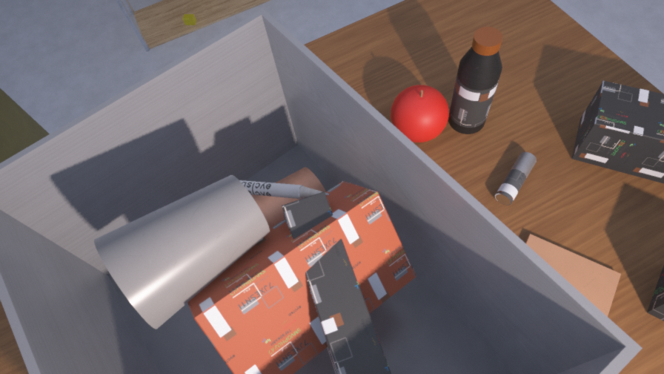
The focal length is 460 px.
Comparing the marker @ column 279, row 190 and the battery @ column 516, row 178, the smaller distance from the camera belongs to the marker.
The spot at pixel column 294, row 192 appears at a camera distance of 41.9 cm.
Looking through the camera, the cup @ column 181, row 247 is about 32.5 cm away.
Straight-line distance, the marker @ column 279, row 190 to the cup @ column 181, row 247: 12.2 cm.
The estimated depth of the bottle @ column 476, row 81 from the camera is 52.2 cm.
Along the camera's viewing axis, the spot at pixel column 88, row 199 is 45.4 cm out.
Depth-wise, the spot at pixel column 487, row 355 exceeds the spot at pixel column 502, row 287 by 11.4 cm.
